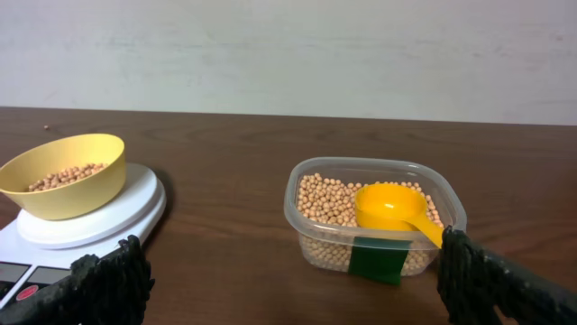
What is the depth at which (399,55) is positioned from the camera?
20.87 inches

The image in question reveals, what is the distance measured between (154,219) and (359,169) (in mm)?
237

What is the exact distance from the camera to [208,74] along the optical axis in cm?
58.4

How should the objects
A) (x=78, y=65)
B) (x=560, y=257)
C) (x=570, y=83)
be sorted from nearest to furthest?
(x=560, y=257) → (x=570, y=83) → (x=78, y=65)

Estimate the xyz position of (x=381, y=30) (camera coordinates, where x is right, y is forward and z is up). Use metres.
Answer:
(0.169, 0.511, 0.229)

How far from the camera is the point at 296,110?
1.993ft

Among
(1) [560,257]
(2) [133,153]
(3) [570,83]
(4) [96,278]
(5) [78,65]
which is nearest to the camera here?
(4) [96,278]

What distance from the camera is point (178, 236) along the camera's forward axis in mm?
330

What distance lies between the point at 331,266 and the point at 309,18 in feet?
1.38

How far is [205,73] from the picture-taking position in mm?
584

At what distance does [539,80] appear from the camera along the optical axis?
53.1 cm

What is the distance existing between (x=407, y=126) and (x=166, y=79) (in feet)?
1.62

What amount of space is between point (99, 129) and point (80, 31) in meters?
0.19

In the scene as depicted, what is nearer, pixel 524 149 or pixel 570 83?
pixel 524 149

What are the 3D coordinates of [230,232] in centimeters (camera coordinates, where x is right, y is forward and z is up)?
(-6.3, 33.4, -8.2)

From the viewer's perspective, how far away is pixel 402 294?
10.48 inches

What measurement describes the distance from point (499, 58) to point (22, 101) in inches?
39.15

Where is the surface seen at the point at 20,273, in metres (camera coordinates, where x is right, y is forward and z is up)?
(-0.243, 0.266, -0.103)

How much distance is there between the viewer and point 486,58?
520 millimetres

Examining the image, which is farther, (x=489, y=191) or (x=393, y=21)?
(x=393, y=21)

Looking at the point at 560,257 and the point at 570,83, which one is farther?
the point at 570,83

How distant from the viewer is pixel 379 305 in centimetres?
25.8

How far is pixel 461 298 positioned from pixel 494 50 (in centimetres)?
58.4
